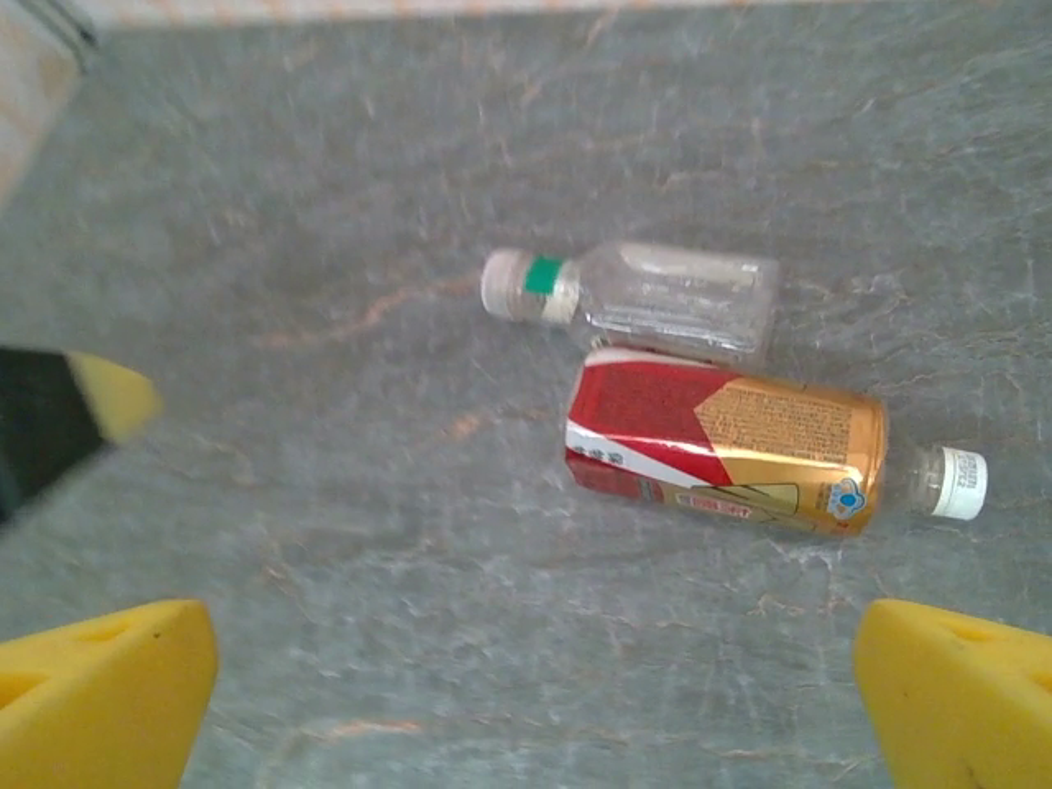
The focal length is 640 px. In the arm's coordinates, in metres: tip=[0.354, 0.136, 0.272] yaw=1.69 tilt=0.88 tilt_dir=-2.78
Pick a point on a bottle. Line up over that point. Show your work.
Bottle: pixel (681, 303)
Spot straight below the gripper: (676, 649)
Gap right in the image ≈ 0.020 m
Gap up in the image ≈ 0.163 m
Image right, in the arm's axes = (cos(yaw), sin(yaw)) = (cos(1.69), sin(1.69)) = (-0.119, 0.993)
Image up, in the arm's axes = (-sin(yaw), cos(yaw)) = (-0.993, -0.119)
Move = gap right × image right + gap up × image up = 0.020 × (-0.119, 0.993) + 0.163 × (-0.993, -0.119) = (-0.164, 0.000) m
Target = tip + move = (0.354, 0.136) + (-0.164, 0.000) = (0.190, 0.136) m
Distance to move = √((-0.164)² + 0.000²) = 0.164 m
Already lined up (within 0.02 m)? 0.164 ≥ 0.02, so no
